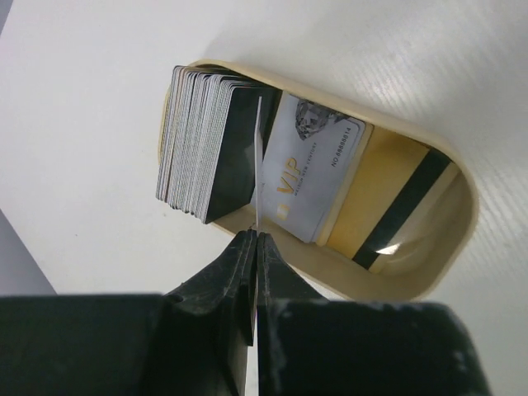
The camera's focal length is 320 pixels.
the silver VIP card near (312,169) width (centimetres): 5.2
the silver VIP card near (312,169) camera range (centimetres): 20.0
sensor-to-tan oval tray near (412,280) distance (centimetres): 18.6
